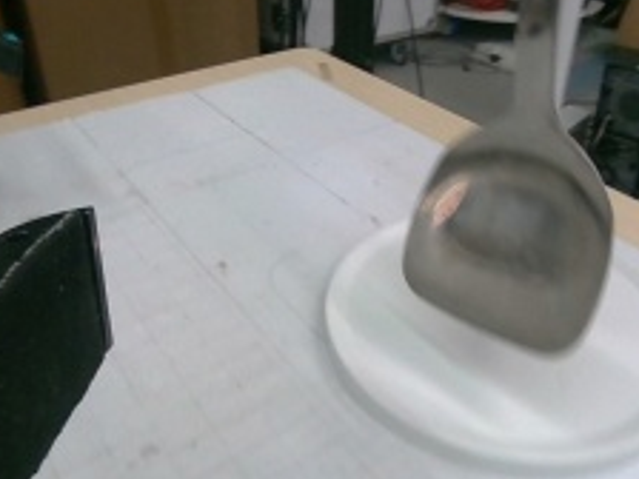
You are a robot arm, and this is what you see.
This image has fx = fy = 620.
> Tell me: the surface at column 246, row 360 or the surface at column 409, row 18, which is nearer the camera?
The surface at column 246, row 360.
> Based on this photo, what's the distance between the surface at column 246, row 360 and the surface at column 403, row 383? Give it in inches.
About 3.5 inches.
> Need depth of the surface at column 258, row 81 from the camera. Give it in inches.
About 27.4 inches.
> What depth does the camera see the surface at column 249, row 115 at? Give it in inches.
About 24.4 inches.
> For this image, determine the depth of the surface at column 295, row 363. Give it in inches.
About 13.7 inches.
